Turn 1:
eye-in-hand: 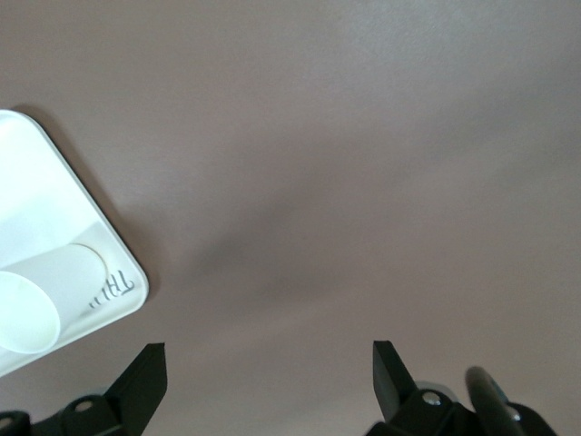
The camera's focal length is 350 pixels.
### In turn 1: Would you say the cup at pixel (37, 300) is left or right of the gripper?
Should be left.

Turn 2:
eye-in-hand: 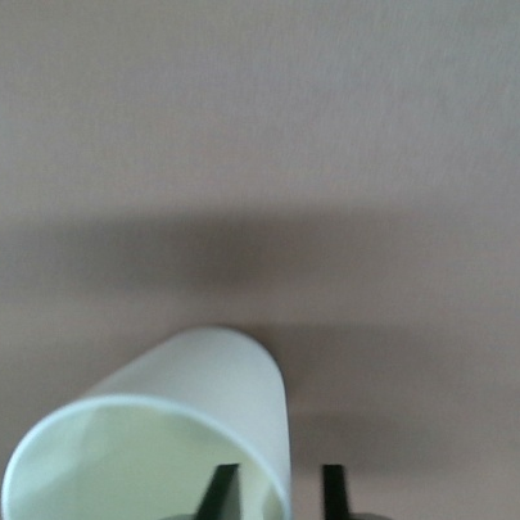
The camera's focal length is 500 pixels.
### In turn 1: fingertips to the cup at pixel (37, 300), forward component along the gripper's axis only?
Close to 0.140 m.

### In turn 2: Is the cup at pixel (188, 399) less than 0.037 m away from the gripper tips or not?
No.

